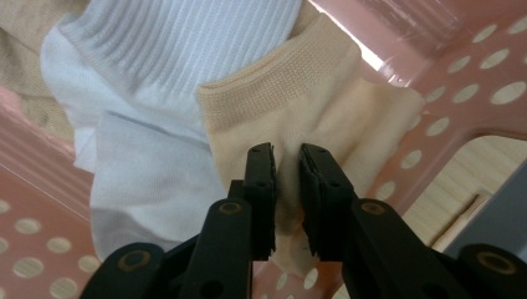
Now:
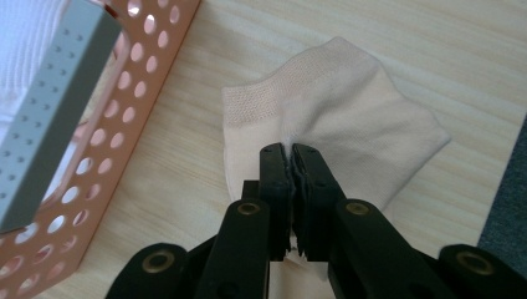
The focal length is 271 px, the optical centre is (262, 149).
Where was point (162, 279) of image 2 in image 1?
on the gripper
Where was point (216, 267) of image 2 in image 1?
on the gripper
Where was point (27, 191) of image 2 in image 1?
out of view
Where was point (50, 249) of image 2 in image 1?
out of view
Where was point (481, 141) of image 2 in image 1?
out of view
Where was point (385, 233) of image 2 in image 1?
on the gripper
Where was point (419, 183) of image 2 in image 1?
out of view
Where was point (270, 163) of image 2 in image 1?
on the gripper
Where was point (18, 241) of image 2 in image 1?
out of view
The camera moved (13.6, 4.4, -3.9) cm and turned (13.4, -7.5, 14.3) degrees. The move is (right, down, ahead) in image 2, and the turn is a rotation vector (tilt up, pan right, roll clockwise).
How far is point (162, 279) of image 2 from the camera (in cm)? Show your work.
Same point in image 1: it moves with the camera, so can't triangulate
Depth ≈ 5.2 cm
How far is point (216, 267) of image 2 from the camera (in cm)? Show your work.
Same point in image 1: it moves with the camera, so can't triangulate
Depth ≈ 5.2 cm
